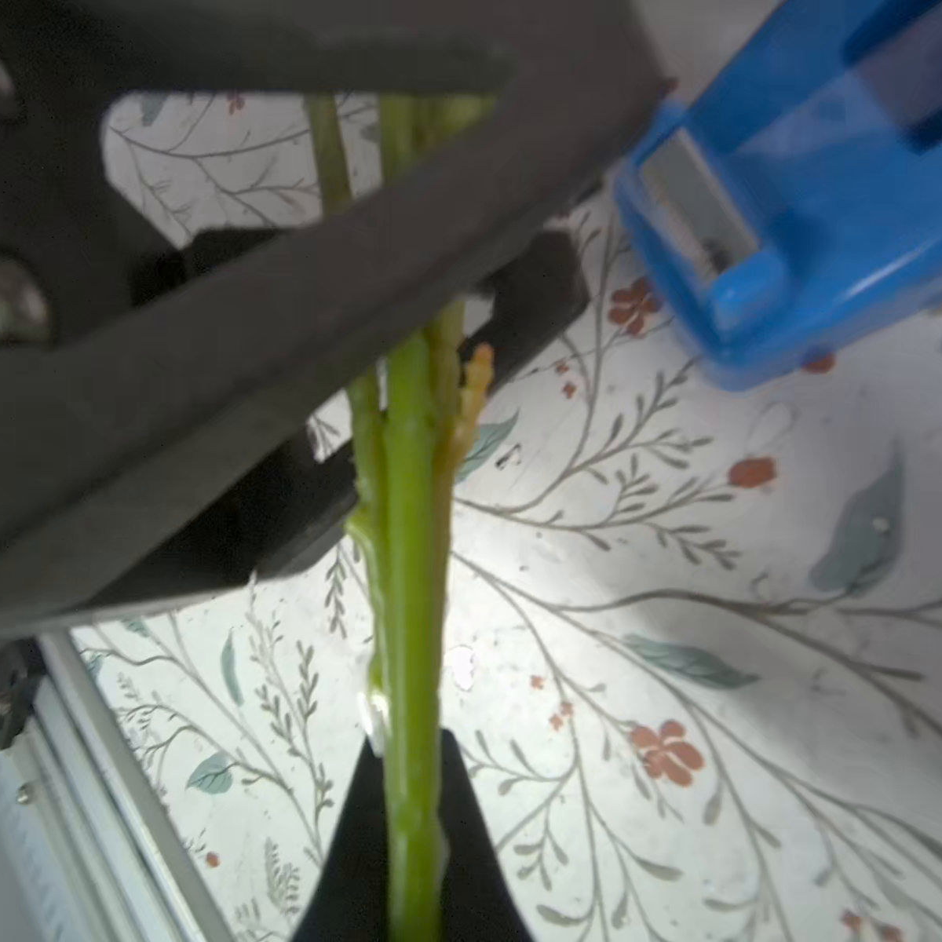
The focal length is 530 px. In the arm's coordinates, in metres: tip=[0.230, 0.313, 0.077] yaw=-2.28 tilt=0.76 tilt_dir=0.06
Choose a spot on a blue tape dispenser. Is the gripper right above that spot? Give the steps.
Blue tape dispenser: at (907, 142)
Where the gripper would land: (539, 667)
Offset right in the image ≈ 0.073 m
Offset up in the image ≈ 0.097 m
Image right, in the arm's axes = (cos(yaw), sin(yaw)) = (cos(-2.28), sin(-2.28)) = (-0.651, -0.759)
Image up, in the arm's axes = (-sin(yaw), cos(yaw)) = (0.759, -0.651)
Move = offset right * image right + offset up * image up = 0.073 * (-0.651, -0.759) + 0.097 * (0.759, -0.651) = (0.026, -0.119) m
Goal = tip + move = (0.230, 0.313) + (0.026, -0.119) = (0.256, 0.194) m
Length of the move = sqrt(0.026^2 + (-0.119)^2) = 0.122 m
Lined up (within 0.02 m)? 0.122 >= 0.02, so no
